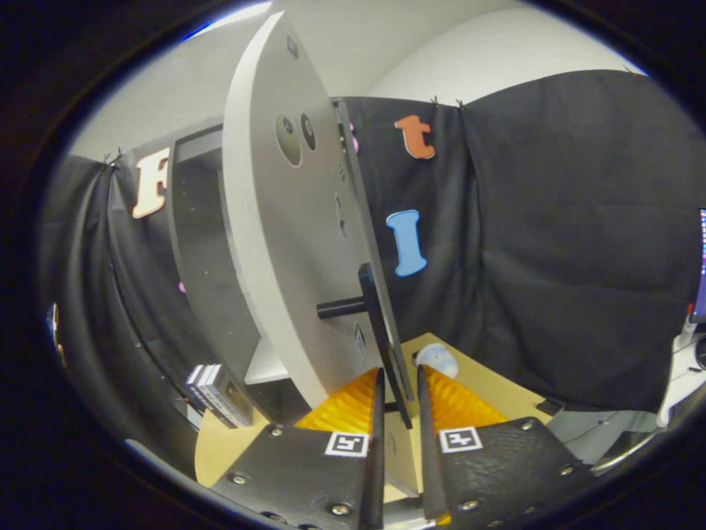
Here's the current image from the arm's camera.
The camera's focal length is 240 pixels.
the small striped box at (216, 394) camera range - 49 centimetres
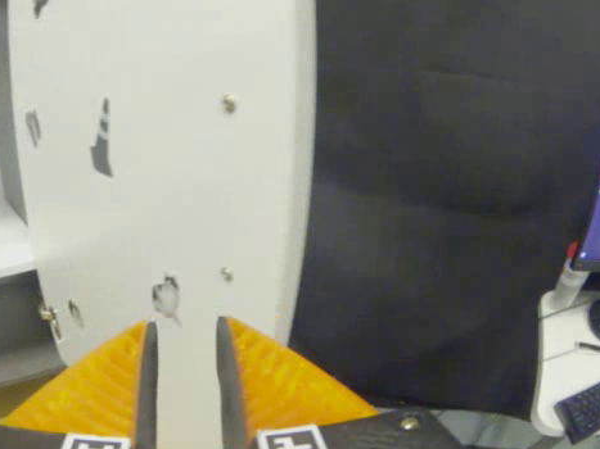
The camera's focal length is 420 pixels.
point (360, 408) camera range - 10 centimetres
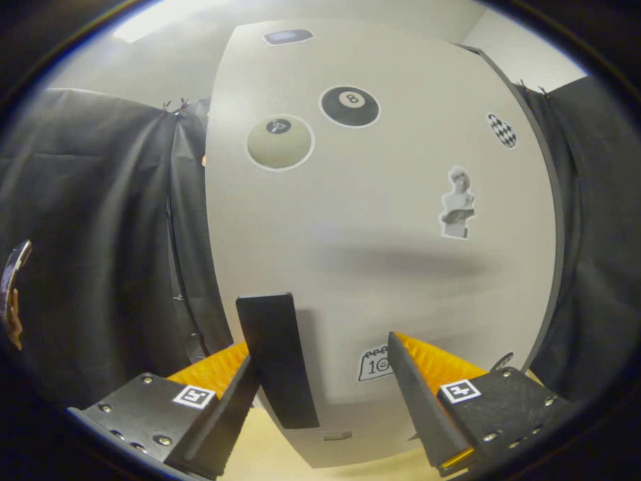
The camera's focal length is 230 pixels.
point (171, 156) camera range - 72 centimetres
